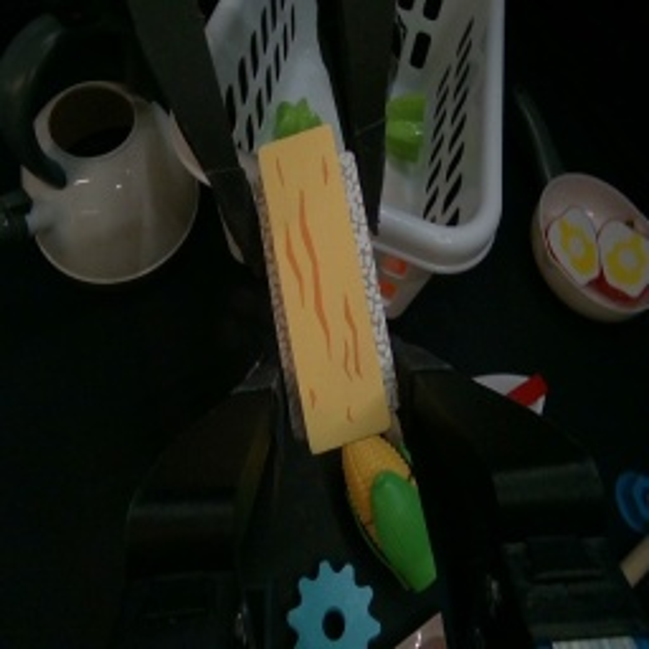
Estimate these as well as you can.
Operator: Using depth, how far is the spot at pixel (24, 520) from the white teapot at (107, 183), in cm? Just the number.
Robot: 14.4
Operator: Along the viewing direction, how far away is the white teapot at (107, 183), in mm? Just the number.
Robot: 231
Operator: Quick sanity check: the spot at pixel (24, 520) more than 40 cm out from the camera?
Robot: no
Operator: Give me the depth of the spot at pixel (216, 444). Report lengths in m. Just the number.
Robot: 0.087
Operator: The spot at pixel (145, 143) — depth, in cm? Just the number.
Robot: 24.1
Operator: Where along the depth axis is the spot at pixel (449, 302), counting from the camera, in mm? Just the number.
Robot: 294
